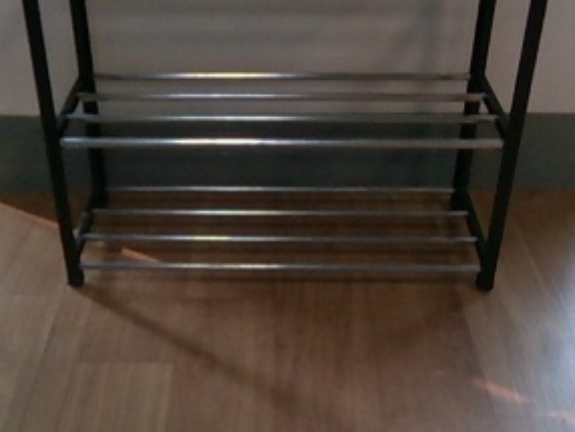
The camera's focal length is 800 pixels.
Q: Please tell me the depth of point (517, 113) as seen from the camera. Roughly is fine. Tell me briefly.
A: 85 cm, roughly.
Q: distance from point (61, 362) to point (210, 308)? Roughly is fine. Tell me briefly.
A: About 18 cm.
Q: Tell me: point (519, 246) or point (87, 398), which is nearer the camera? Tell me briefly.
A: Point (87, 398) is closer to the camera.
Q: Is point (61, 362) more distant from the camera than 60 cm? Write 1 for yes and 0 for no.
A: 1
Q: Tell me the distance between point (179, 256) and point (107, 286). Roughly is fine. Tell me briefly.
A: Estimated: 11 cm.
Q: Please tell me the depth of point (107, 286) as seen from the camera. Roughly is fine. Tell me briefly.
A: About 96 cm from the camera.
